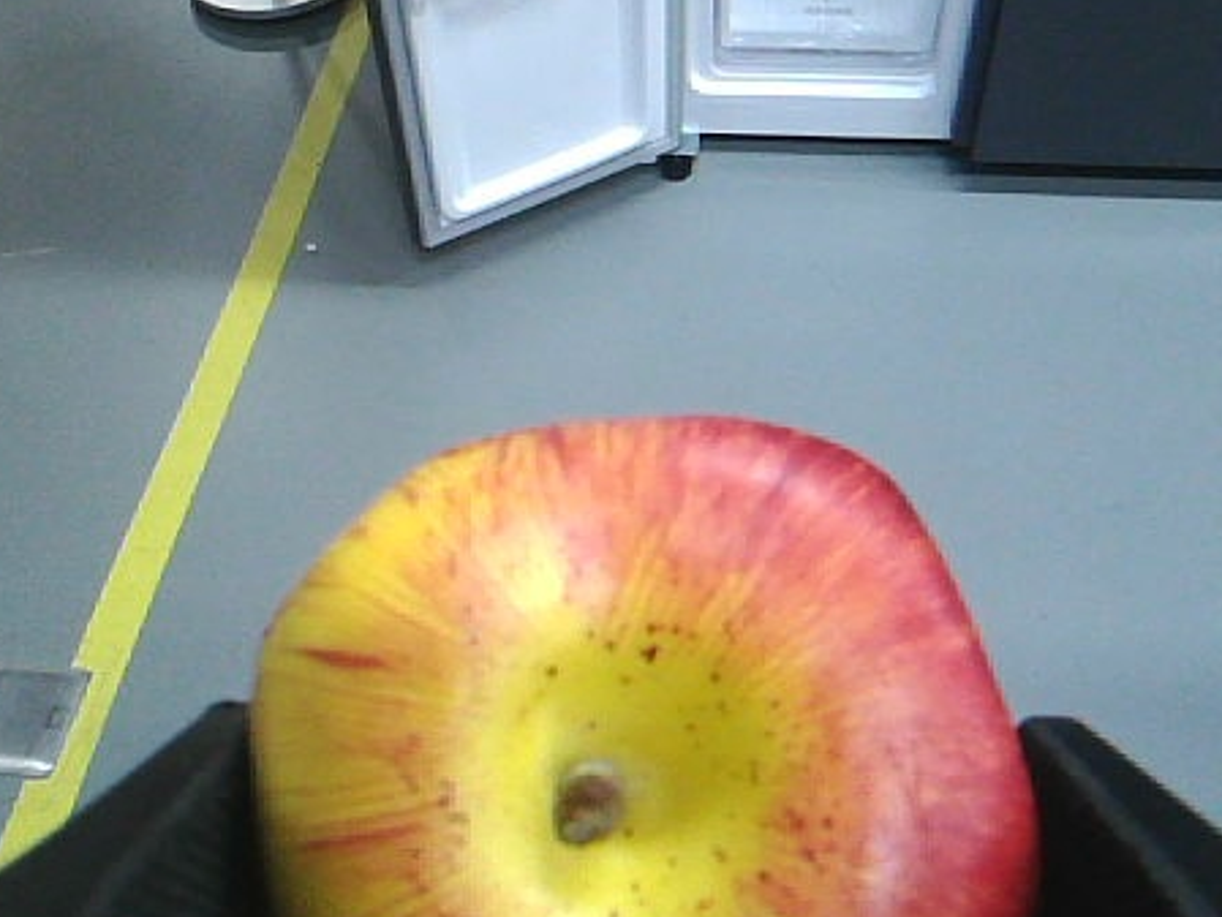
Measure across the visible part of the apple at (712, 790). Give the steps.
Physical size ≈ 6.0 cm
Edge pixels: (263, 818), (1024, 772)
Apparent size = sqrt((1024 - 263)^2 + (818 - 772)^2) = 762 px
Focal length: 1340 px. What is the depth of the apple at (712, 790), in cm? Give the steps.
Depth = focal length * physical size / apparent size = 1340 * 6.0 / 762 = 10.6 cm
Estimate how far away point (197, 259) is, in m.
1.742
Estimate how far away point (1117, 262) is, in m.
1.691
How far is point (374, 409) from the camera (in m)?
1.557
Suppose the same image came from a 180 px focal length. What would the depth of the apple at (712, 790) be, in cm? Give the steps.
Depth = focal length * physical size / apparent size = 180 * 6.0 / 762 = 1.4 cm
